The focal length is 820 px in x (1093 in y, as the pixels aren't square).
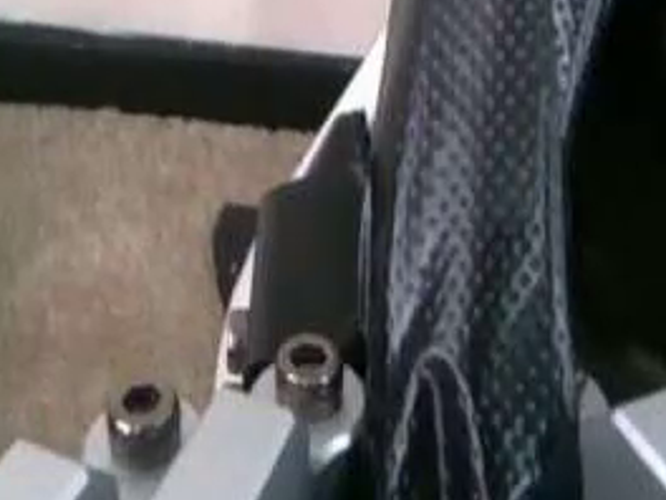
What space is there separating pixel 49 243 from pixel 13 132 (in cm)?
6.5

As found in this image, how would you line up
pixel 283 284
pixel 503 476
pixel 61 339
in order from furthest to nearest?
pixel 61 339
pixel 283 284
pixel 503 476

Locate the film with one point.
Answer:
(478, 316)

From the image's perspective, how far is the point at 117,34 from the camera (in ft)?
1.616

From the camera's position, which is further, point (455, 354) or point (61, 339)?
point (61, 339)

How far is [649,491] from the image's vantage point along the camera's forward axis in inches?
3.03

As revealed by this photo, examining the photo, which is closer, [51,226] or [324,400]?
[324,400]

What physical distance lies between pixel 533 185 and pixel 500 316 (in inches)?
0.44

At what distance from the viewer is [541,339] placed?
0.088 m

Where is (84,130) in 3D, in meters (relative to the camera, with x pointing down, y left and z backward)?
(-0.058, 0.159, -0.514)

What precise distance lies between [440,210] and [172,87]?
45.1 cm

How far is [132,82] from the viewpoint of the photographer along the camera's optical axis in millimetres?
510

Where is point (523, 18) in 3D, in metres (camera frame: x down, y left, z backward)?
(-0.019, -0.021, -0.089)

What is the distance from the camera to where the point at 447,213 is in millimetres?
89

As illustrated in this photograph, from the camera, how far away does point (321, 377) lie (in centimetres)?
9.3

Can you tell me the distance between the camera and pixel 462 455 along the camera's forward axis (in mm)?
88

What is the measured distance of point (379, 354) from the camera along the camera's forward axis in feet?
0.305
